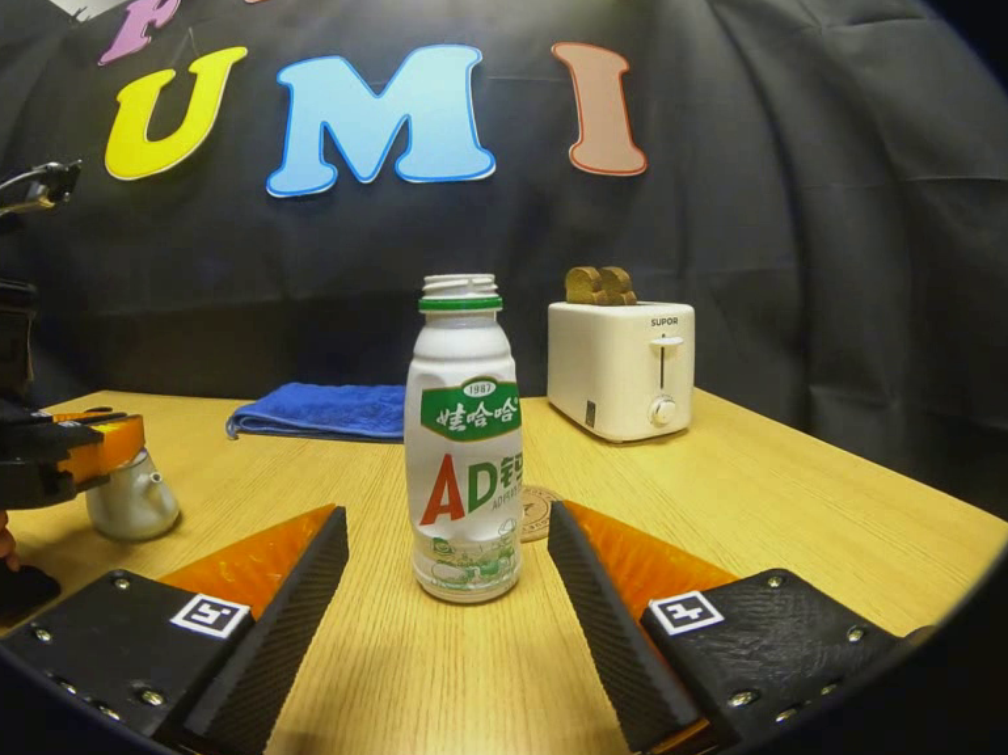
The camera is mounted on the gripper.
Question: In the camera image, which way does the gripper travel when it goes straight from the bottle at (464, 441) over to the teapot: right or left?
Answer: left

Question: To bring the bottle at (464, 441) into the middle of the view after focusing on the teapot, should I tell the operator to pan right or left?
Answer: right

